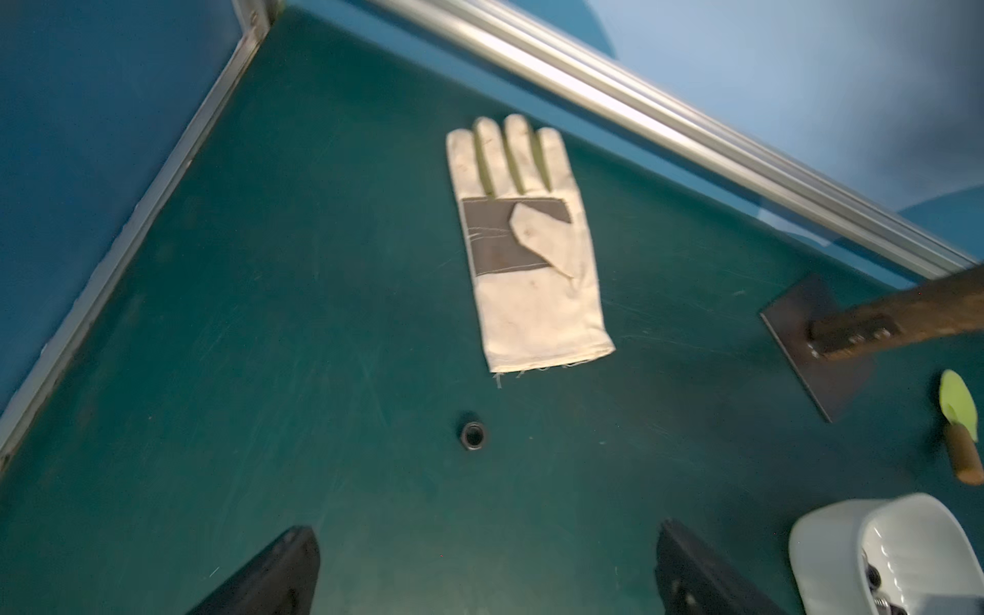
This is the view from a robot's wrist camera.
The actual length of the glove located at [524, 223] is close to 8.7 inches.
